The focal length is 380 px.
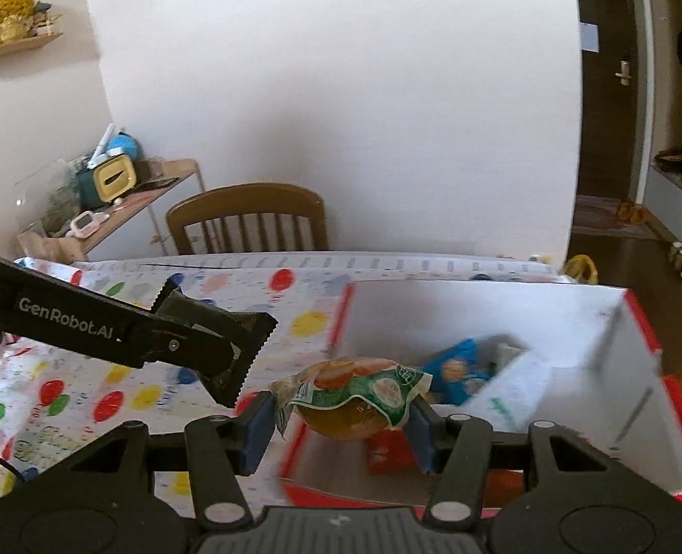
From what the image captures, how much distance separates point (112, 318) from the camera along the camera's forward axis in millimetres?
113

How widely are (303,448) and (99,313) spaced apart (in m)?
0.156

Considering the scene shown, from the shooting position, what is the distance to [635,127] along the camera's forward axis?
2.040 meters

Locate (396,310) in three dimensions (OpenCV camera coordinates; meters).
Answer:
(0.052, 0.032, 0.364)

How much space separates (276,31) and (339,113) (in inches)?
13.13

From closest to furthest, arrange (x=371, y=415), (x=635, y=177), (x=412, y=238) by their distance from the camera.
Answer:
1. (x=371, y=415)
2. (x=412, y=238)
3. (x=635, y=177)

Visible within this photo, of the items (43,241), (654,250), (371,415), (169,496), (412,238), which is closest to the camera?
(371,415)

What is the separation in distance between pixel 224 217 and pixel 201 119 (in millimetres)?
474

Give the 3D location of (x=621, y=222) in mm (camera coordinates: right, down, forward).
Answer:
(1926, -415, 2126)

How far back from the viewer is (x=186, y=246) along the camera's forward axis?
99.7 cm

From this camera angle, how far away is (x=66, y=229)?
915 millimetres

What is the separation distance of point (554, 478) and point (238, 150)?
131.6 cm

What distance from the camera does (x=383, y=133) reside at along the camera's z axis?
3.638 ft

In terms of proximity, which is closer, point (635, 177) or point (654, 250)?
point (654, 250)

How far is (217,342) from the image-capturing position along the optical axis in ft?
0.582

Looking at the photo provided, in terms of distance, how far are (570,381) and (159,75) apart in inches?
55.67

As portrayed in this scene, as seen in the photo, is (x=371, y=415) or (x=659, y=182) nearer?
(x=371, y=415)

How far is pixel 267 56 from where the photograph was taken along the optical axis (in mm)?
1033

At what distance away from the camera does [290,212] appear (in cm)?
89.8

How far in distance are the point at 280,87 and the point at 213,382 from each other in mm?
1109

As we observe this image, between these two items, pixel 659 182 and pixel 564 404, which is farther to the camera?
pixel 659 182

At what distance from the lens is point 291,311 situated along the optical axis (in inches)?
20.01

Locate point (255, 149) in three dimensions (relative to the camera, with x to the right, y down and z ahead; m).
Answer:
(-0.283, -0.428, 1.213)
